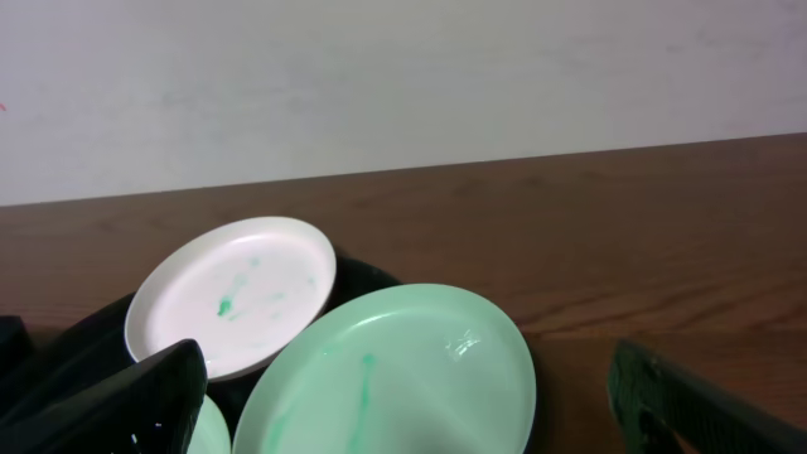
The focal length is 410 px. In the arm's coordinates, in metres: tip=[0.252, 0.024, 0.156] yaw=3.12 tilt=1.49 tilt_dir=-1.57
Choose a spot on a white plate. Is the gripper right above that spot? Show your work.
White plate: pixel (233, 296)
Spot straight below the gripper: below the image
Offset right in the image ≈ -0.178 m
Offset up in the image ≈ 0.224 m
Image right, in the arm's axes = (cos(yaw), sin(yaw)) = (cos(3.12), sin(3.12)) = (-1.000, 0.022)
Image up, in the arm's axes = (-sin(yaw), cos(yaw)) = (-0.022, -1.000)
Move = offset right · image right + offset up · image up = -0.178 · (-1.000, 0.022) + 0.224 · (-0.022, -1.000) = (0.173, -0.228) m
Target = tip + move = (0.252, 0.024) + (0.173, -0.228) = (0.425, -0.204) m
Length of the move = √(0.173² + (-0.228)²) = 0.286 m
Lined up (within 0.02 m)? 0.286 ≥ 0.02, so no
